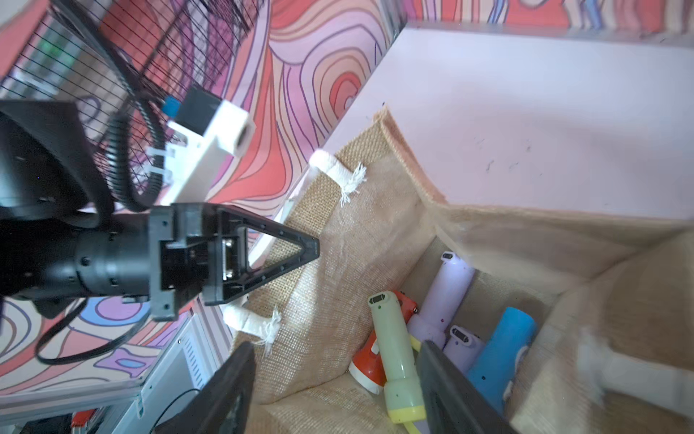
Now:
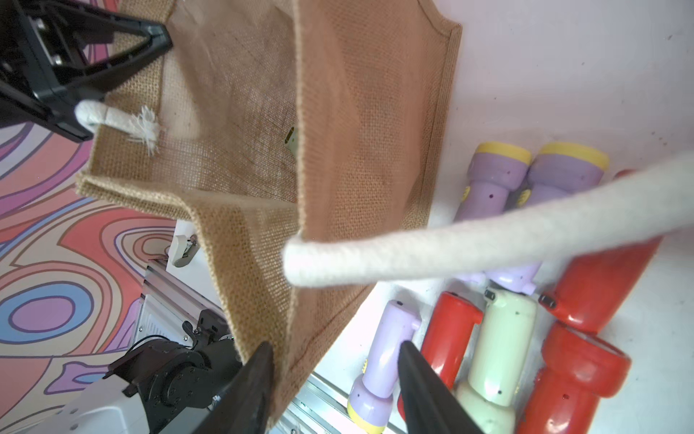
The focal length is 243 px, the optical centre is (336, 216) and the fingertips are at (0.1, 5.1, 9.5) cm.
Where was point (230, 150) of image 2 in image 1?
[324, 333]
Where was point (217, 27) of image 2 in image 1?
[359, 229]
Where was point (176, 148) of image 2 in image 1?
[285, 343]
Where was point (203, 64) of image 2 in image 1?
[334, 257]
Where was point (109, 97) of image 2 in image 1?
[251, 295]
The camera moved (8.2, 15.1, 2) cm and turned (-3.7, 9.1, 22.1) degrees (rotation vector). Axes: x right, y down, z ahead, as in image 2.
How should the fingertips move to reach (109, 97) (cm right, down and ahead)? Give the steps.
Match in image 1: (251, 295)
Lens distortion: small
Corrected for the turn = (251, 295) rotated by (3.7, -9.1, -22.1) degrees = (244, 317)
Shift in y = 317 - 97 = 220 px
Pixels from centre = 317 - 216 = 101 px
Depth = (focal length · move down - pixels from centre · move ahead) / shift = (243 · 15.1 - 101 · 2) / 220 = (3669.3 - 202) / 220 = 3467.3 / 220 = 15.8 cm
Right of the camera ≈ -14.8 cm
Down from the camera ≈ -7.2 cm
Offset = (right, down, depth) - fingertips = (-14.8, -7.2, 15.8) - (0.1, 5.1, 9.5) = (-14.9, -12.3, 6.3) cm
Would closing now pinch that exact spot? no
